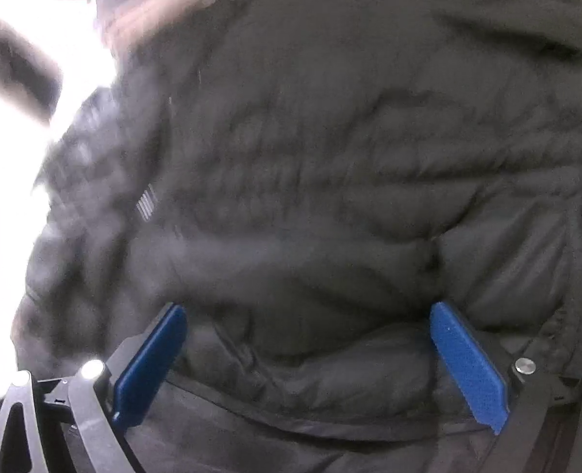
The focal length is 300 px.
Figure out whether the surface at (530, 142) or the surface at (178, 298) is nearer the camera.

It looks like the surface at (530, 142) is nearer.

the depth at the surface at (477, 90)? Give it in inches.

Approximately 5.3 in.

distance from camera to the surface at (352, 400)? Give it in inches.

Approximately 4.1 in.

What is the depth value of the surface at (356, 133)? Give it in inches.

Looks like 6.3 in.

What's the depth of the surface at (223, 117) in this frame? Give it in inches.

That's 8.7 in.

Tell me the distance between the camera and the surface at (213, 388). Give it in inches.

The depth is 5.1 in.

